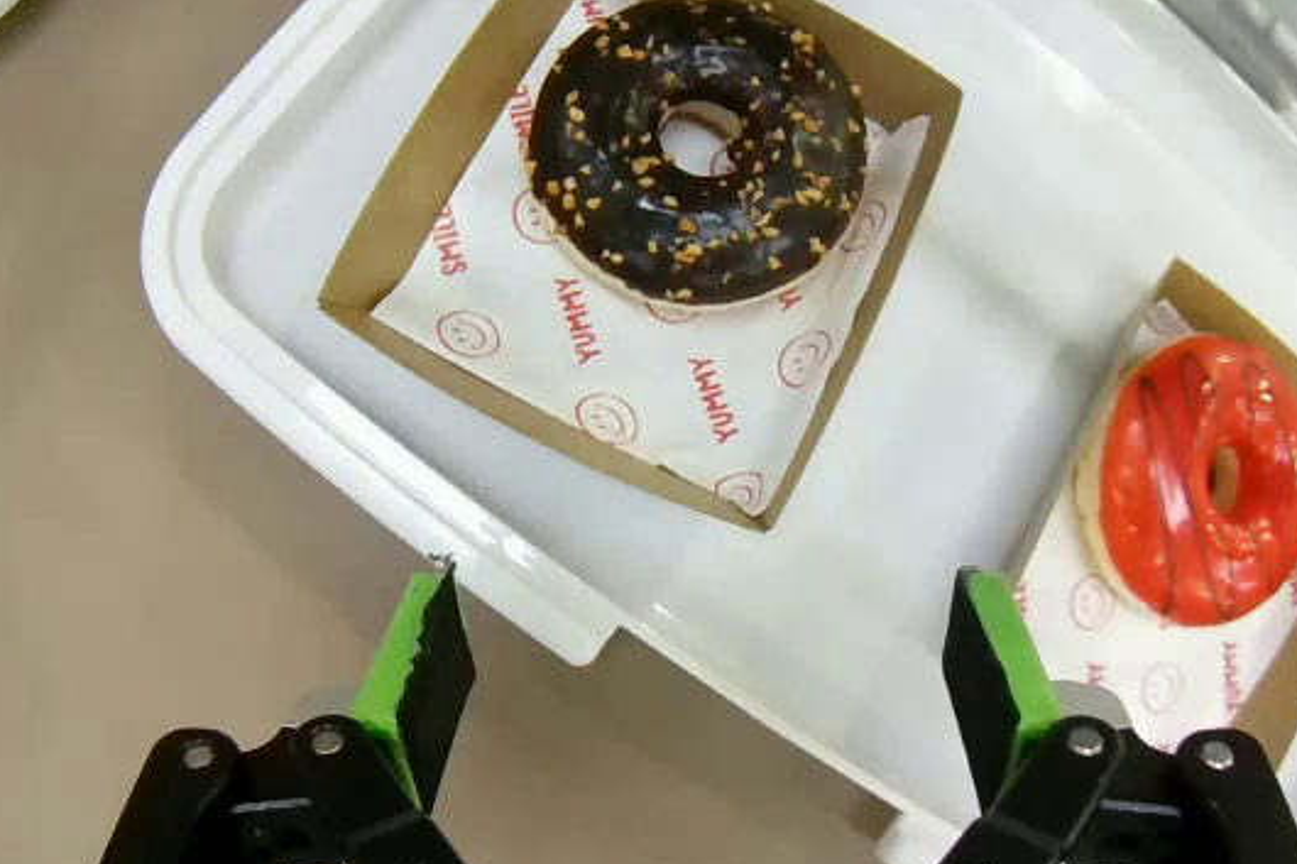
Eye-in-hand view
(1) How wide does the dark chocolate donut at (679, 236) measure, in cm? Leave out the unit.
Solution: 8.8
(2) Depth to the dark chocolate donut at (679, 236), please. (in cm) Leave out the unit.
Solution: 21.9
